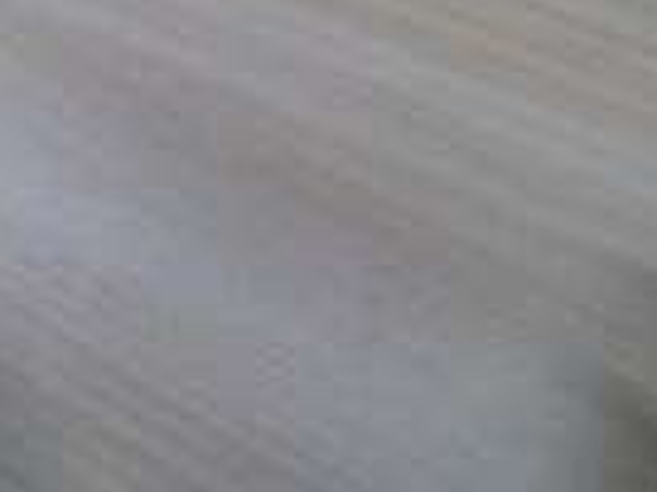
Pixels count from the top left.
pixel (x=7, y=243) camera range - 4 in
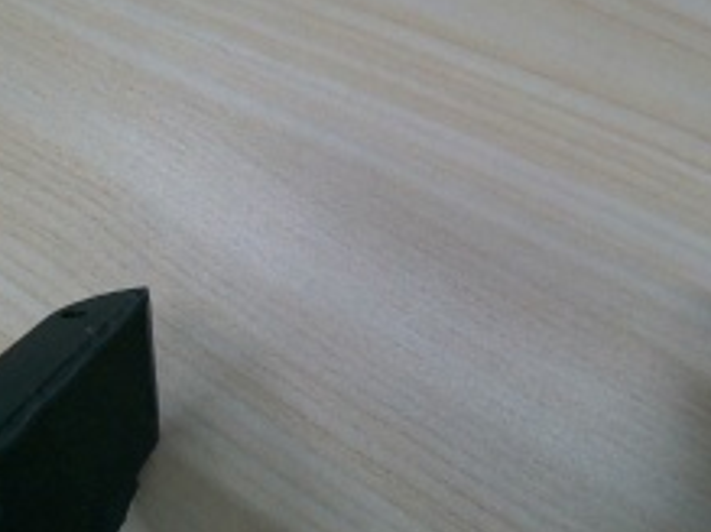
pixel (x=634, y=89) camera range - 5 in
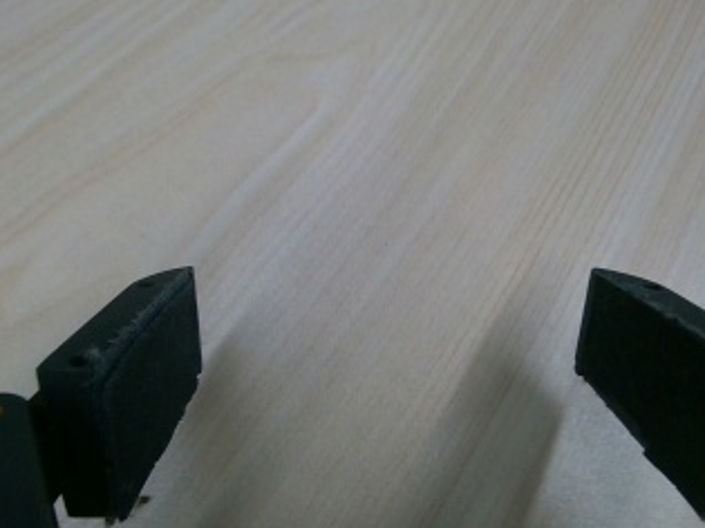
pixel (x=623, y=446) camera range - 4 in
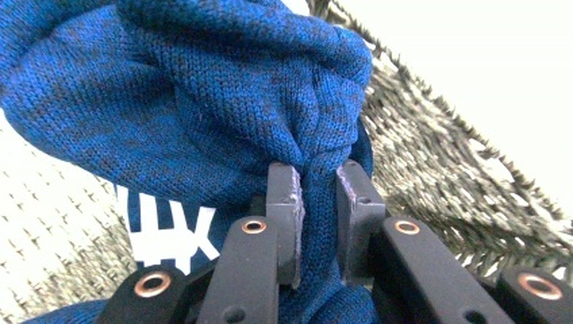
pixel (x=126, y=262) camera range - 7 in
